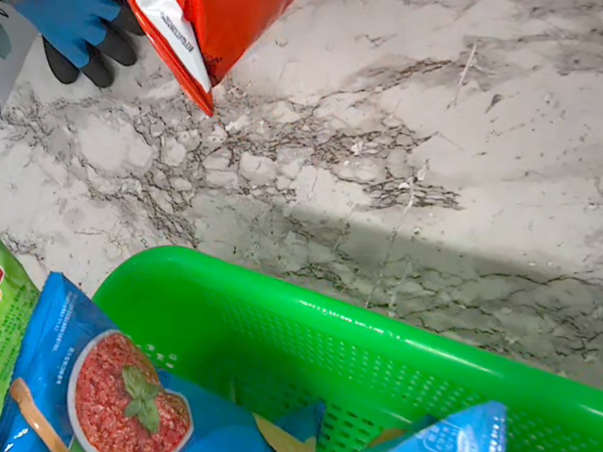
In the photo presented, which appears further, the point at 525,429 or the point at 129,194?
the point at 129,194

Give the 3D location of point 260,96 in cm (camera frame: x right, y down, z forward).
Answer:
(-3.9, -10.2, 52.9)

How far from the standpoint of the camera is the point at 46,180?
0.61 m

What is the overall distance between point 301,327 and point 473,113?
196 millimetres

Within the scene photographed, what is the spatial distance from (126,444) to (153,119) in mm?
366

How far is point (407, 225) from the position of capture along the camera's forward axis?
1.434 ft

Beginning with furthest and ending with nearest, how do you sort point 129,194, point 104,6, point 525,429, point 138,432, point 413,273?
point 104,6 → point 129,194 → point 413,273 → point 525,429 → point 138,432

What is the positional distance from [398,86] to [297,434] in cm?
25.1

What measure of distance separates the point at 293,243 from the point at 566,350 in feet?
0.63

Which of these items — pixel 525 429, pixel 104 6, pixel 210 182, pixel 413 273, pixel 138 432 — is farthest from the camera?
pixel 104 6

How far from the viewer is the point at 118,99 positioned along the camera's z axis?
601 mm

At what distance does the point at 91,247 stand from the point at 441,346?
36.4 centimetres

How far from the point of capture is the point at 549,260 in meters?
0.40

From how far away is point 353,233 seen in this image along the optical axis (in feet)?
1.48

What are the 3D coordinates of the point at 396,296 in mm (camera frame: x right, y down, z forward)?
(60, 46, 421)

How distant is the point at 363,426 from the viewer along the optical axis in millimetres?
394

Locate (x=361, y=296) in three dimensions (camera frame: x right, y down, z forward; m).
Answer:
(0.038, 0.047, 0.431)

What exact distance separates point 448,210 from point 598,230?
85 mm

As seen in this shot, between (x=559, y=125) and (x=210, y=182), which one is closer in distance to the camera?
(x=559, y=125)

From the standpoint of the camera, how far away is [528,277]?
39.6 cm

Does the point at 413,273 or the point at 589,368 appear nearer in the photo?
the point at 589,368

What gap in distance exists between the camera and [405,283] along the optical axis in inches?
16.65

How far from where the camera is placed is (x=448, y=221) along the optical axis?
1.402ft
